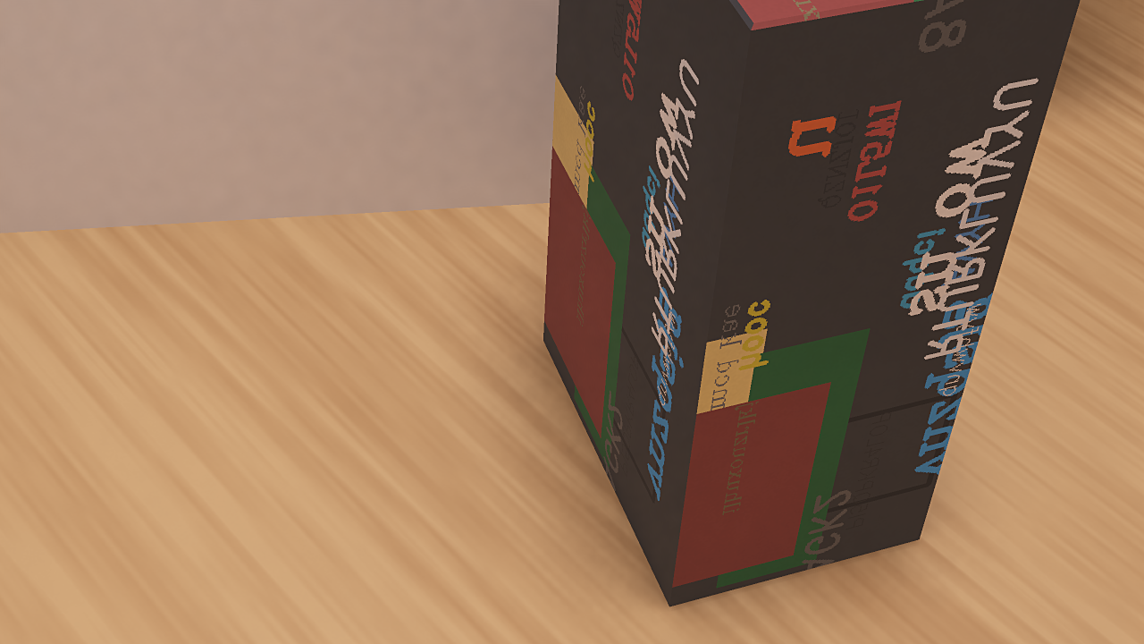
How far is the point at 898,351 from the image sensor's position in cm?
36.6

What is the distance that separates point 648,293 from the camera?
371mm

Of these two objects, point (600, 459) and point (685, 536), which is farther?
point (600, 459)

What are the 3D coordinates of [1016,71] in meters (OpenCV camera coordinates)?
(0.082, -0.046, 0.319)

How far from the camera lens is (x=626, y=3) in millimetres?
346

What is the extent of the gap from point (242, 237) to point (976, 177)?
230 mm

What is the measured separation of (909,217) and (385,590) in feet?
0.502

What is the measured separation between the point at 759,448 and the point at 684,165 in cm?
7.2

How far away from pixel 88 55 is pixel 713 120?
0.205 metres

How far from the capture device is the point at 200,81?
0.459 m

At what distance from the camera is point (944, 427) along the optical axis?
391 mm

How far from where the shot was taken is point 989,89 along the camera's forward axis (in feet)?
1.049

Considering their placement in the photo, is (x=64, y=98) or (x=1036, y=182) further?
(x=1036, y=182)

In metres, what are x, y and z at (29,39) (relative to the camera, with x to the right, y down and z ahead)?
(-0.139, -0.072, 0.443)

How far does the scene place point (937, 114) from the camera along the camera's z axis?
1.049ft

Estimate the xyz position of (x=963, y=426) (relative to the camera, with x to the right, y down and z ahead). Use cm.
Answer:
(10.2, 2.7, 45.0)

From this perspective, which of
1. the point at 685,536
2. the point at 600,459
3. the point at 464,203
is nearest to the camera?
the point at 685,536

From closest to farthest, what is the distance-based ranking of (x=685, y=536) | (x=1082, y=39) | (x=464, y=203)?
(x=685, y=536) → (x=464, y=203) → (x=1082, y=39)

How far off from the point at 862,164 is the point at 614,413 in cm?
11.4

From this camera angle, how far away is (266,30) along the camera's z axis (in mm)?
450

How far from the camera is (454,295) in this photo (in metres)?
0.476

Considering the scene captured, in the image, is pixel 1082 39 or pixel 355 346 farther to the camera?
pixel 1082 39

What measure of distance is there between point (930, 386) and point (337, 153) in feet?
0.614
